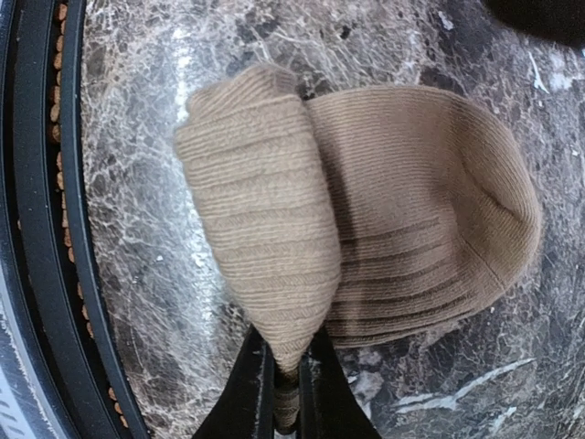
**Give me the range from the camera to point x=173, y=410. (Unit: cm)**
Approx. 11.0 cm.

**what is distance between point x=100, y=262 and point x=66, y=163
(Unit: cm)**
Approx. 4.0 cm.

**Which is closest to the camera between point x=66, y=163 and point x=281, y=298?**
Point x=281, y=298.

**Distance of point x=138, y=299 from camera < 24 cm?**
Yes.

